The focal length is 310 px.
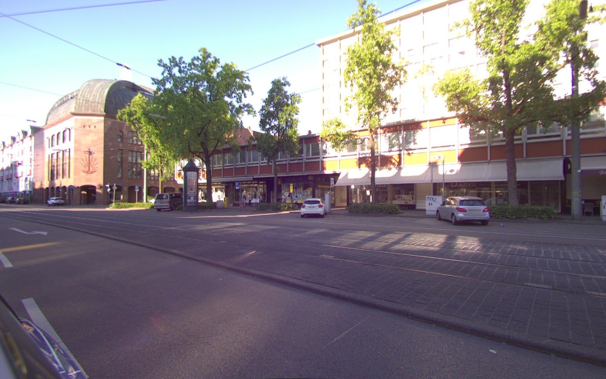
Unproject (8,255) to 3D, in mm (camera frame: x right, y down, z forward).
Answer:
(-7338, 1637, 7981)

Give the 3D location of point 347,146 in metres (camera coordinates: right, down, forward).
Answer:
(4.41, -3.70, 28.33)

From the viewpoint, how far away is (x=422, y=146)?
1086 inches

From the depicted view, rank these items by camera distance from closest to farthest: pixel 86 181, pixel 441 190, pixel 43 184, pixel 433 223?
pixel 433 223
pixel 441 190
pixel 86 181
pixel 43 184

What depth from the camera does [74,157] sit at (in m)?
56.5

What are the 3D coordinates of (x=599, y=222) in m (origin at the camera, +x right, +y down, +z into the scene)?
(16.11, 1.79, 16.86)

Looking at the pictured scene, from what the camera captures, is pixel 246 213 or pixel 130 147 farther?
pixel 130 147

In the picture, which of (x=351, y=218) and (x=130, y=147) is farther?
(x=130, y=147)

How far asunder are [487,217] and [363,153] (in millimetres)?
15533

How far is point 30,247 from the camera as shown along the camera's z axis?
30.3 ft

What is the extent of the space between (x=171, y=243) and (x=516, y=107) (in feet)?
68.9

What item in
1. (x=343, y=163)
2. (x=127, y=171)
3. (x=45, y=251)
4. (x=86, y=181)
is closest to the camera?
(x=45, y=251)

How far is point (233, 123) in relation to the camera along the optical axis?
108 feet

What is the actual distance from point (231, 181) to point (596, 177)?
36.1m

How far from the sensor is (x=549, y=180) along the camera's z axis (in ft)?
69.5

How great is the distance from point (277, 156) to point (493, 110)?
2451 cm

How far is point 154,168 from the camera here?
44609mm

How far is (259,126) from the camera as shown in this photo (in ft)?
105

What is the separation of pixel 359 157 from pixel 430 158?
680 cm

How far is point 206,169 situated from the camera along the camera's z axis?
124 feet

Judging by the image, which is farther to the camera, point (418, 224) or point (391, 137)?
point (391, 137)

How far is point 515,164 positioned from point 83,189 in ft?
231

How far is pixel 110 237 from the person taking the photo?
10.6 m
